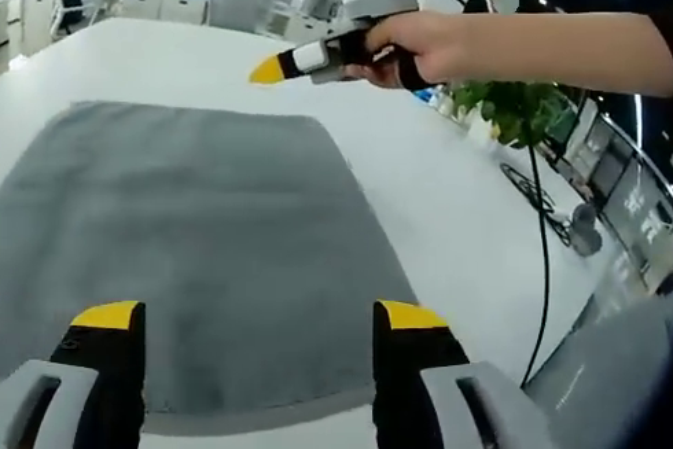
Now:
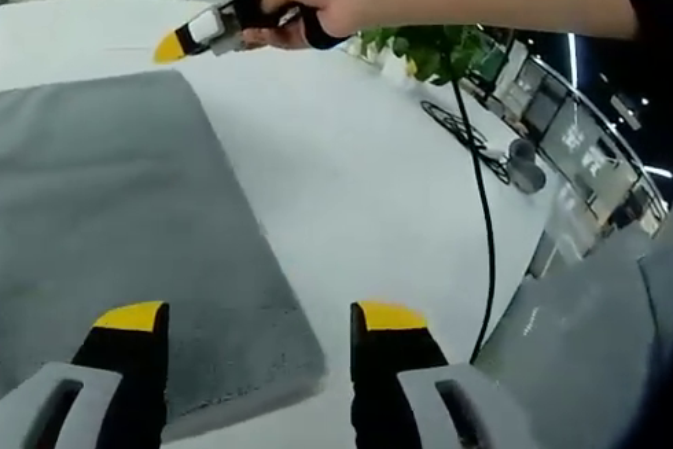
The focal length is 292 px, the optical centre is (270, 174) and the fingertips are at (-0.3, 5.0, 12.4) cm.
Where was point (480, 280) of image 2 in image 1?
[531, 329]
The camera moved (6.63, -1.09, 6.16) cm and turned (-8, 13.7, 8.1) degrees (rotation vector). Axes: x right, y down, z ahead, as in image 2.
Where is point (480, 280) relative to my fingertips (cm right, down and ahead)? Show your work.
Same point in image 1: (531, 329)
Lens distortion: too large to triangulate
Estimated depth ≈ 24.2 cm
Right of the camera ≈ 23.0 cm
Down from the camera ≈ 11.7 cm
From the fingertips = (right, down, depth) − fingertips = (23.0, 11.7, 24.2) − (-0.3, 5.0, 12.4) = (23.3, 6.7, 11.8) cm
Between the fingers? no
